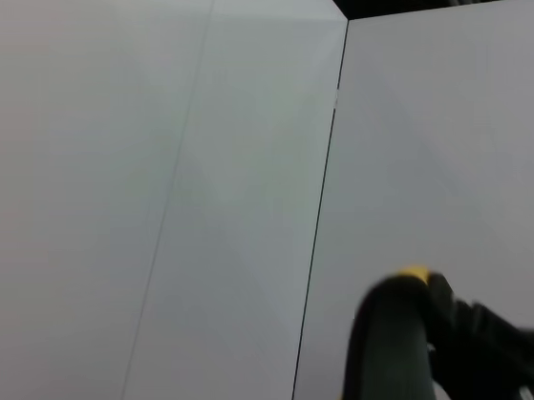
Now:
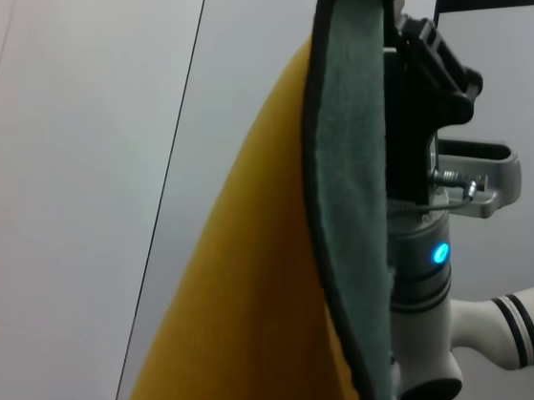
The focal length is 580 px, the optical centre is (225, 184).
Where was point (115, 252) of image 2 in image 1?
[261, 397]
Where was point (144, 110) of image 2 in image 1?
[280, 255]
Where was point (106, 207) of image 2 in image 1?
[251, 353]
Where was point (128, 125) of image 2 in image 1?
[267, 272]
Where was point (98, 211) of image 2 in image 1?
[244, 357]
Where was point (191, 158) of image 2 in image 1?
[328, 297]
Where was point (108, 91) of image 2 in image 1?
[248, 244]
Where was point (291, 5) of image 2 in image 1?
[414, 144]
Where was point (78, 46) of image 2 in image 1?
[221, 210]
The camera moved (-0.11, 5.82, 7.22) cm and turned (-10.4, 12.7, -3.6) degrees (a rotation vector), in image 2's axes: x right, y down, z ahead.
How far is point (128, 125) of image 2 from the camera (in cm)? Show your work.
In image 1: (267, 272)
Lens distortion: small
Without the rotation = (267, 272) rotated by (10.4, -12.7, 3.6) degrees = (135, 164)
Shift in y = 164 − 125 = 39 px
Pixels from centre = 164 − 184 = -20 px
Depth = (focal length × move down − pixels from centre × move ahead) / shift = (580 × 5.82 − (-20) × 7.22) / 39 = (3375.6 − (-144.4)) / 39 = 3520 / 39 = 90.3 cm
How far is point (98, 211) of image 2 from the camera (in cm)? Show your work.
In image 1: (244, 357)
Lens distortion: small
Without the rotation = (244, 357) rotated by (10.4, -12.7, 3.6) degrees = (108, 246)
Shift in y = 246 − 211 = 35 px
Pixels from centre = 246 − 184 = 62 px
Depth = (focal length × move down − pixels from centre × move ahead) / shift = (580 × 5.82 − 62 × 7.22) / 35 = (3375.6 − 447.64) / 35 = 2927.96 / 35 = 83.7 cm
